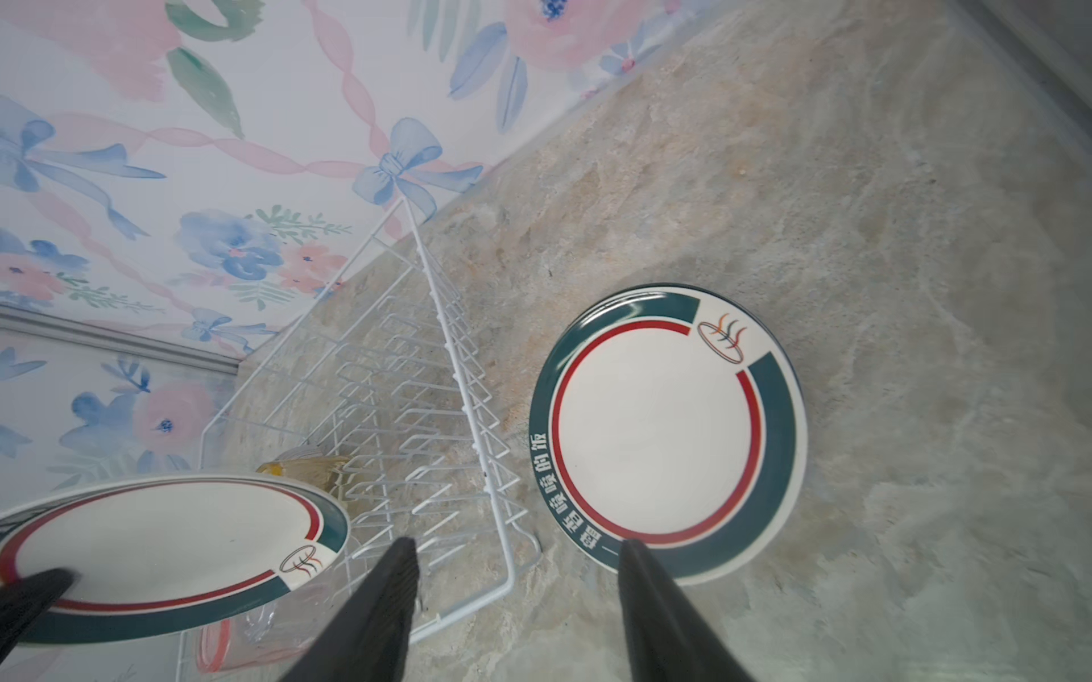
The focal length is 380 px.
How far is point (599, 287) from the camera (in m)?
0.348
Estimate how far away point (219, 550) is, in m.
0.247
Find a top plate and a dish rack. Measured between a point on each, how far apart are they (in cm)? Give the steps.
Top plate: at (669, 427), depth ≈ 27.2 cm
Dish rack: at (365, 385), depth ≈ 51.1 cm
Difference across the image ≈ 30.9 cm
Depth difference = 51.1 - 27.2 = 23.9 cm
Distance = sqrt(difference across the image^2 + depth difference^2) = sqrt(30.9^2 + 23.9^2) = 39.1 cm
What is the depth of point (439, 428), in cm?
42.2
